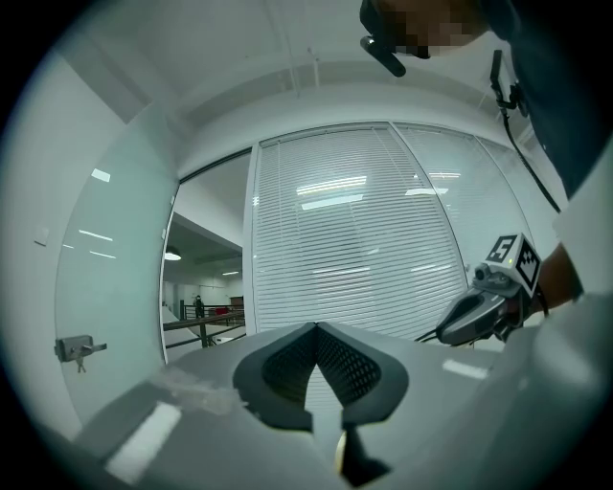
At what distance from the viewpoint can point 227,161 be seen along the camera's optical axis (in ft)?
3.371

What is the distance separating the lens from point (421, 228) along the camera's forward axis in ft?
2.042

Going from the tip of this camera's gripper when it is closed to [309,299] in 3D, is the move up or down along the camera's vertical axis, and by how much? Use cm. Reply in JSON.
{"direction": "down", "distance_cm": 17.9}

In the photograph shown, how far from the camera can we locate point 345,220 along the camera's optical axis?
69.2 cm

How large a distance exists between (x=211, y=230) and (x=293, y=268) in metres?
1.756

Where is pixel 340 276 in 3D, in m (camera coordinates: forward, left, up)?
(0.622, -0.139, -0.132)

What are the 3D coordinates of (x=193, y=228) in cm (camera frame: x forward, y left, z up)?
(160.2, 150.9, 23.9)

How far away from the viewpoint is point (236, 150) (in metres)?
0.972

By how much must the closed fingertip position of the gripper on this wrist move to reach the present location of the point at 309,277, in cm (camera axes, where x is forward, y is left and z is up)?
(53.0, 0.4, -8.5)

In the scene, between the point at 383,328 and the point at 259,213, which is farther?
the point at 259,213

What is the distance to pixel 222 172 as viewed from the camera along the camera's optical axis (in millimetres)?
1755

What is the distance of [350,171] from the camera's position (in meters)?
0.772

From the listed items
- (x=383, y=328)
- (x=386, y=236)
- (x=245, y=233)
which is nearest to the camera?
(x=383, y=328)

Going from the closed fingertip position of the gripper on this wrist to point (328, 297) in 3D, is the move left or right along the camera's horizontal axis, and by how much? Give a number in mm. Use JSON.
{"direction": "right", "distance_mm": 75}

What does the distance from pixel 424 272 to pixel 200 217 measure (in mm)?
2281

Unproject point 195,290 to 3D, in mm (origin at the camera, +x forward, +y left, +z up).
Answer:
(3683, 3471, -1359)

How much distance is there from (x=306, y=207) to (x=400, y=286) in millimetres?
595

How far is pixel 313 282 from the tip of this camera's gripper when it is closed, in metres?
0.532

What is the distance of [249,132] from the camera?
1021 mm

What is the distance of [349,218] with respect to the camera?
0.692 metres

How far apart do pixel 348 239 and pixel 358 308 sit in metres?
0.313

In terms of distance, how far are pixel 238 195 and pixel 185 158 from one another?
1.151 metres

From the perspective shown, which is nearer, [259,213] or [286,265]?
[286,265]

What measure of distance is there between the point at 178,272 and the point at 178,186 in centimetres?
375.6

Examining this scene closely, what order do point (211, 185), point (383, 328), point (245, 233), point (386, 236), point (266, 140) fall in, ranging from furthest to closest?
1. point (211, 185)
2. point (266, 140)
3. point (245, 233)
4. point (386, 236)
5. point (383, 328)

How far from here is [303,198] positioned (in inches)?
29.96

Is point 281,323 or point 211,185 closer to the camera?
point 281,323
